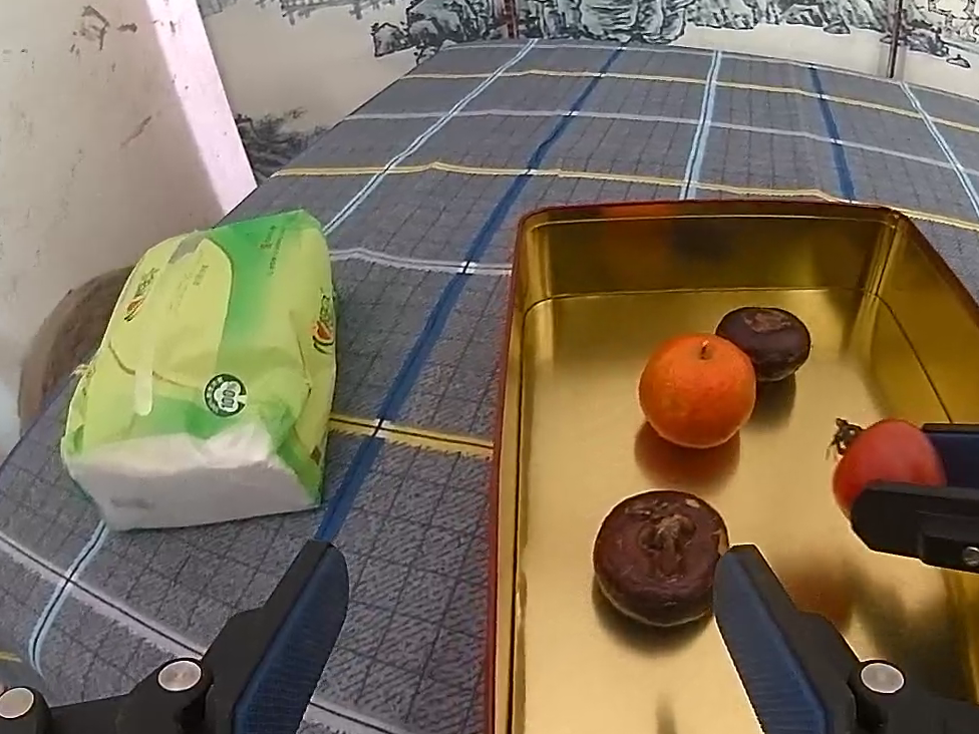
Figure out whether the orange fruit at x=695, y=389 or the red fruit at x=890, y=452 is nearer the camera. red fruit
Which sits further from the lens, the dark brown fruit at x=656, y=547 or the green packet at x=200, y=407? green packet
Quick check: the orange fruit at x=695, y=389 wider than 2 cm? yes
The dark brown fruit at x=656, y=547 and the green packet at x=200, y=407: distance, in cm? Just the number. 15.5
